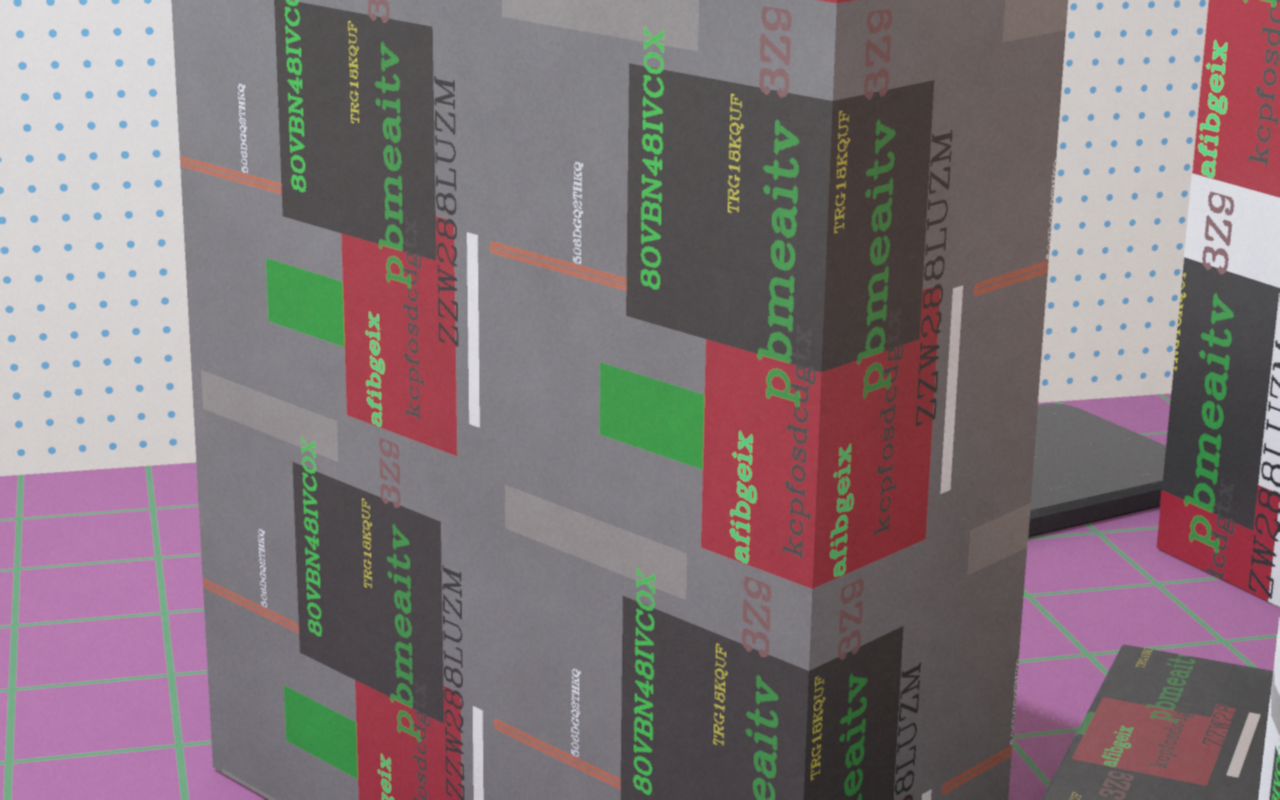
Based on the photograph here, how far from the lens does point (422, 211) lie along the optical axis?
403 millimetres

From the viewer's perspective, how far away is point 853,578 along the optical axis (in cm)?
36.3

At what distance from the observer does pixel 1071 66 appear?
41.68 inches

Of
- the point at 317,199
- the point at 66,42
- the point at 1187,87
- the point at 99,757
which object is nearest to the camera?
the point at 317,199

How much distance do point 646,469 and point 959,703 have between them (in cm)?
7.3

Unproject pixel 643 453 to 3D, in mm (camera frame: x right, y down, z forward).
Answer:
(1, 9, 376)

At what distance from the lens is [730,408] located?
1.179ft

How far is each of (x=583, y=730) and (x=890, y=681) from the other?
2.36 inches

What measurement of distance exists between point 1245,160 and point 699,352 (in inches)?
10.44

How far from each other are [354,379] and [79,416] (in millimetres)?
601

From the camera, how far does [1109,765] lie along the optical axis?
0.424 m

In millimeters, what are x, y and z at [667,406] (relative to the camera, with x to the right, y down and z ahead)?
(5, 1, 370)

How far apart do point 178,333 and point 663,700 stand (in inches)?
25.54

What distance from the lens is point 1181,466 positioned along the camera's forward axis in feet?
2.012

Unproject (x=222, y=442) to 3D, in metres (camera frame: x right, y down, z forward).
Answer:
(-0.088, 0.009, 0.465)

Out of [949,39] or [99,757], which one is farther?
[99,757]

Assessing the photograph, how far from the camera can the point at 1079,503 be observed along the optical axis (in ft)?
2.102

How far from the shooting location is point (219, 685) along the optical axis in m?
0.488

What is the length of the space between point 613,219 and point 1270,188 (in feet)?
0.858

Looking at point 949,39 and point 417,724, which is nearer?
point 949,39

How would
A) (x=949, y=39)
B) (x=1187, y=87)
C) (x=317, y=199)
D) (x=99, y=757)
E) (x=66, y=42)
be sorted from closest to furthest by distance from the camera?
(x=949, y=39)
(x=317, y=199)
(x=99, y=757)
(x=66, y=42)
(x=1187, y=87)

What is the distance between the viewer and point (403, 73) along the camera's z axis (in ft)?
1.305
